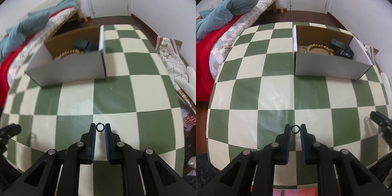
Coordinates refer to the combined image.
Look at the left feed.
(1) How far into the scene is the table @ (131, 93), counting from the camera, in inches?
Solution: ~6.6 inches
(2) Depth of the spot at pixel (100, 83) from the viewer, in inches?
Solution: ~7.3 inches
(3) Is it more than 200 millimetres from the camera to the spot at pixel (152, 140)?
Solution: no
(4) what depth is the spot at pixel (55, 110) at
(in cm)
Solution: ~17.9 centimetres
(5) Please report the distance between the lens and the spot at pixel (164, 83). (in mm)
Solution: ~162 millimetres
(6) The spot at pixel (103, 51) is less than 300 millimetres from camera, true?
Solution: yes
